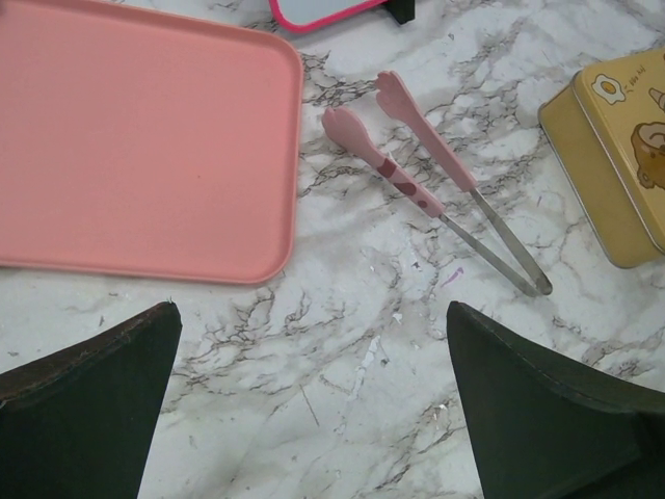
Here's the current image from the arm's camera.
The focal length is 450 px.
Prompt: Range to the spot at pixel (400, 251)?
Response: Estimated at 37.3 centimeters.

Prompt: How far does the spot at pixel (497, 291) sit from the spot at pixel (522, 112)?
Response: It comes to 18.7 centimeters.

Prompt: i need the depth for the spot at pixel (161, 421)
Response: The camera is 29.9 centimeters from the spot at pixel (161, 421).

